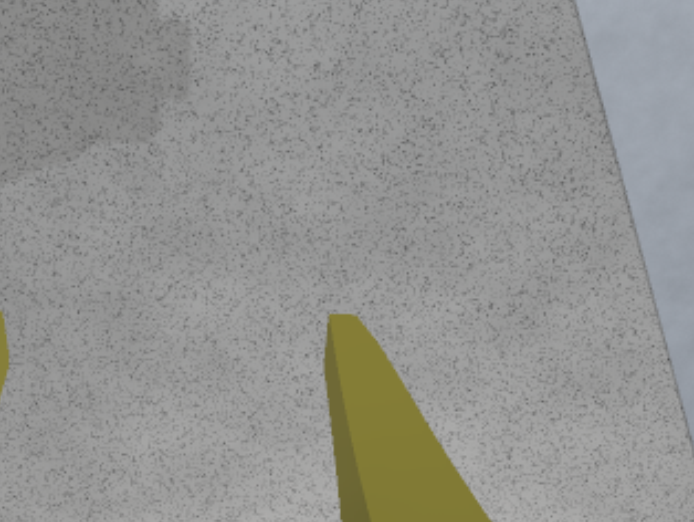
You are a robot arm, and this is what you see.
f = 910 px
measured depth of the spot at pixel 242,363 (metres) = 0.516
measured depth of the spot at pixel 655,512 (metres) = 0.613
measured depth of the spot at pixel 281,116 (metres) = 0.428
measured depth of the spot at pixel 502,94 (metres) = 0.433
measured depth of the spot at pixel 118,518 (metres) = 0.582
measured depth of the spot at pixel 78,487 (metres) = 0.563
